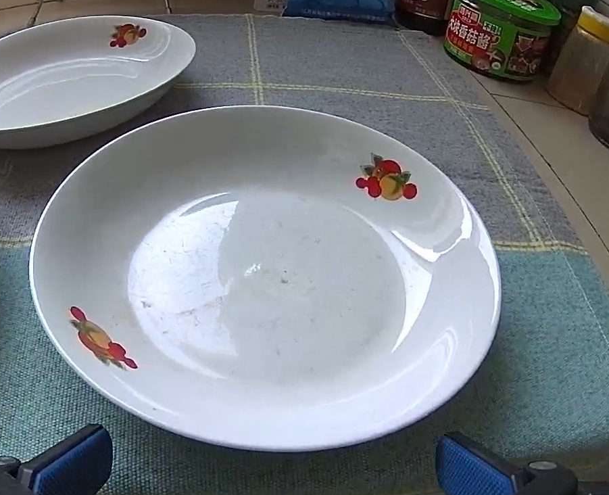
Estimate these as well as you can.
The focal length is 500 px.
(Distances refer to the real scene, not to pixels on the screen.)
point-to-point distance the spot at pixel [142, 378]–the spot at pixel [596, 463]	18.9 cm
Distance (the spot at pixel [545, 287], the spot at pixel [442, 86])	21.0 cm
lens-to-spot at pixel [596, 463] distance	17.7 cm
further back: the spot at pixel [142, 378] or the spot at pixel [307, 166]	the spot at pixel [307, 166]
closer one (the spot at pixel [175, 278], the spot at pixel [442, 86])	the spot at pixel [175, 278]
